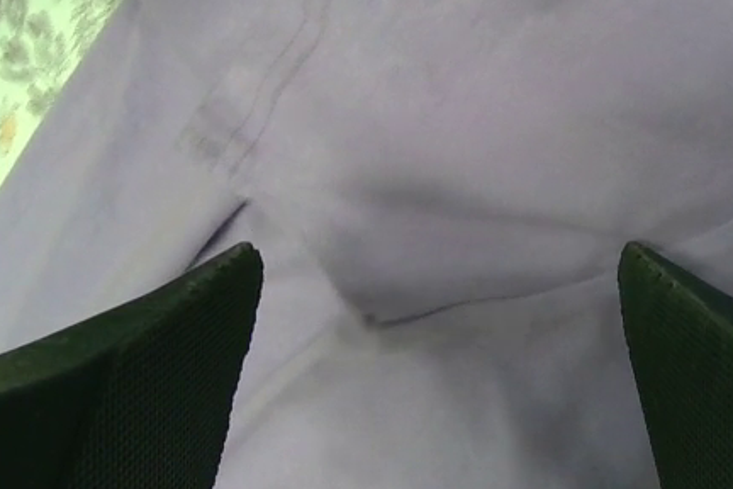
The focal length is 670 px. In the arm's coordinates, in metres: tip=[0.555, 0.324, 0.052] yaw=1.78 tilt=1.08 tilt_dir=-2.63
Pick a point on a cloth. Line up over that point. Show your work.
Cloth: pixel (489, 19)
Where the gripper would land: (487, 256)
Error right in the picture ≈ 0.002 m
Error up in the picture ≈ 0.062 m
Picture right, in the arm's axes = (cos(yaw), sin(yaw)) = (cos(1.78), sin(1.78)) = (-0.208, 0.978)
Picture up, in the arm's axes = (-sin(yaw), cos(yaw)) = (-0.978, -0.208)
Move = error right * picture right + error up * picture up = 0.002 * (-0.208, 0.978) + 0.062 * (-0.978, -0.208) = (-0.061, -0.011) m
Target = tip + move = (0.555, 0.324) + (-0.061, -0.011) = (0.494, 0.313) m
Distance to move = sqrt((-0.061)^2 + (-0.011)^2) = 0.062 m
Lined up to begin with (within 0.02 m)? 0.062 >= 0.02, so no
